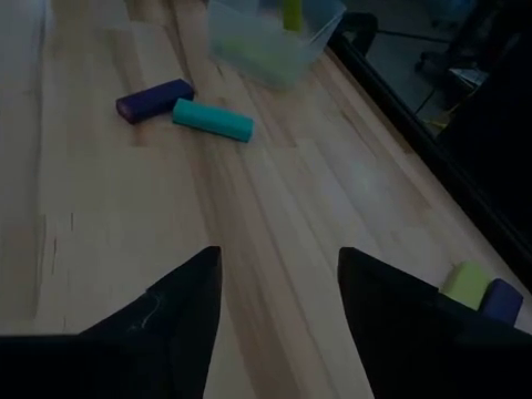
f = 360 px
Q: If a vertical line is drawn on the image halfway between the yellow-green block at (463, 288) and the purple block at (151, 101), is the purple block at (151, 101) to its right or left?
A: left
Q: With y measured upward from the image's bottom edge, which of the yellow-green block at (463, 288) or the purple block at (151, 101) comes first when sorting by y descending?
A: the purple block
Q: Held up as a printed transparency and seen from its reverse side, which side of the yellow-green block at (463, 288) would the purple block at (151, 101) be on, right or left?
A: right
